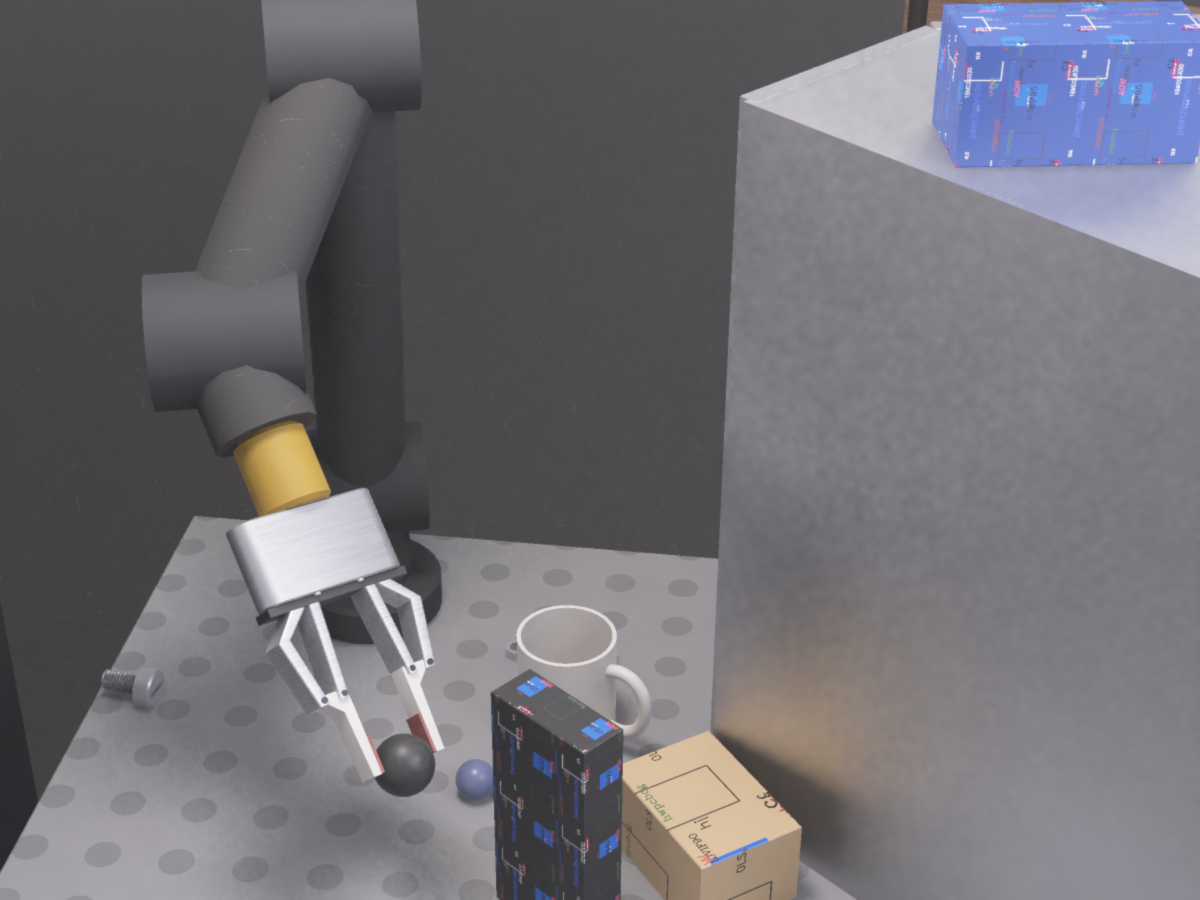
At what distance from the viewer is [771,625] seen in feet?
4.477

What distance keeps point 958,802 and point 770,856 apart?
0.149m

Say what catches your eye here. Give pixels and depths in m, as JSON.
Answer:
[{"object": "ball", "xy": [405, 765], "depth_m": 1.247}]

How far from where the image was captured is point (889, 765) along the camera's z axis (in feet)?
4.355

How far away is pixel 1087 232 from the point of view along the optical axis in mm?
1052

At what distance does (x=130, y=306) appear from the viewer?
12.314ft

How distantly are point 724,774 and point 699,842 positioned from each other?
7.2 cm

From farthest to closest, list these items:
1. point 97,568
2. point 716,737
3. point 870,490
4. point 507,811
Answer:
point 97,568 → point 716,737 → point 507,811 → point 870,490

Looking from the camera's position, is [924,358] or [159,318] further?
[159,318]

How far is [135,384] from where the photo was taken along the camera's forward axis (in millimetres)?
3509

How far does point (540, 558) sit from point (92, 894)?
20.12 inches

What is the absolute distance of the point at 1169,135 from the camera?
1.117 m

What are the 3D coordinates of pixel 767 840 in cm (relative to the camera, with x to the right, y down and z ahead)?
(11.4, 26.5, 136.1)

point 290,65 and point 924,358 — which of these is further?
point 290,65

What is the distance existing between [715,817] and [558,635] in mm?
232

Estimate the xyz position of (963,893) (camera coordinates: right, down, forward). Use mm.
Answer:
(239, 292, 1320)

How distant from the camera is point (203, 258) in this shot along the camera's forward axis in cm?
129.1

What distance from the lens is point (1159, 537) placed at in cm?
108.9
